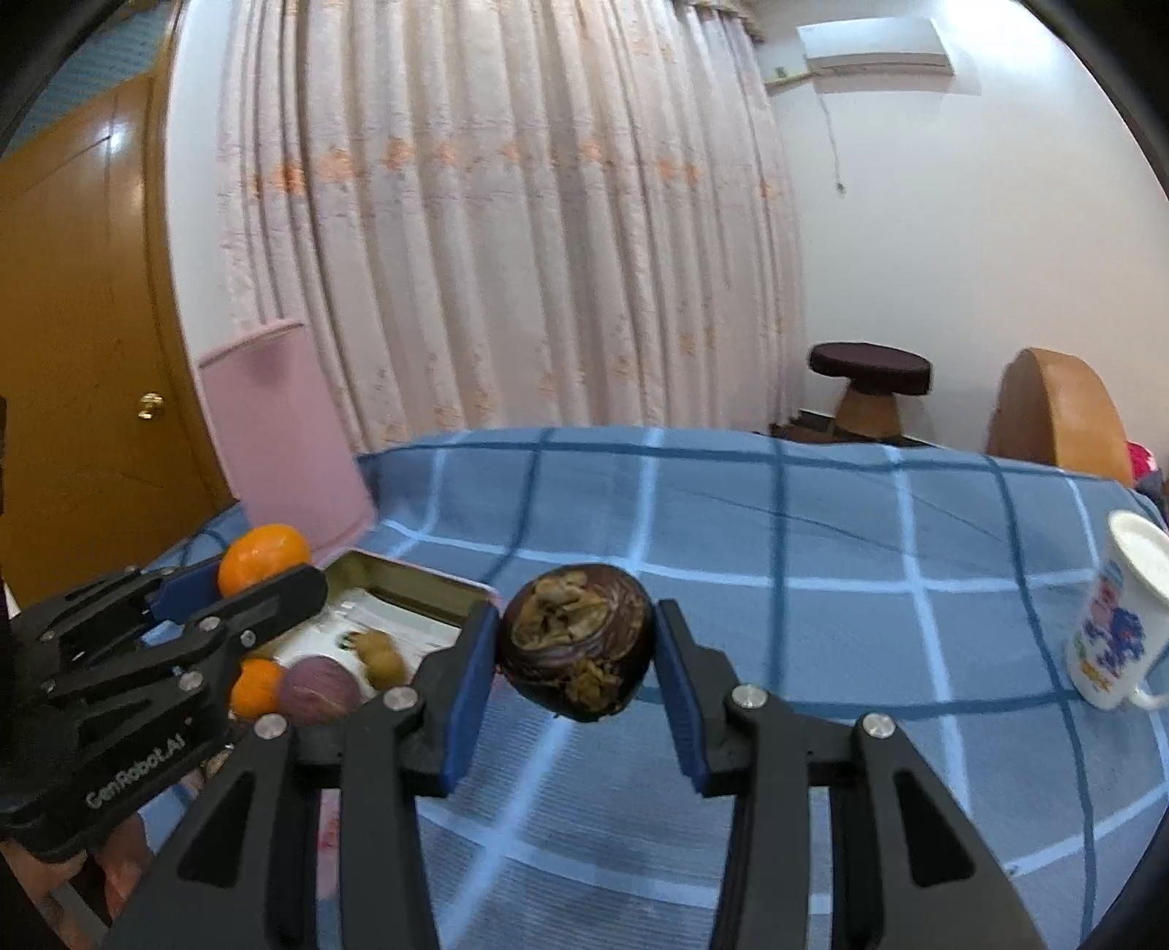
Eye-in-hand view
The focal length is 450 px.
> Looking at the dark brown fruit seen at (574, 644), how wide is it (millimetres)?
38mm
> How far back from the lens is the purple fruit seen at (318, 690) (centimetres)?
18.8cm
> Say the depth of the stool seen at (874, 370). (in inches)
59.6in
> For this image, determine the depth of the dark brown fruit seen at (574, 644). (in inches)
4.0in
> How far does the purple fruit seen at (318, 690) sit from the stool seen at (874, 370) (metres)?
2.040m
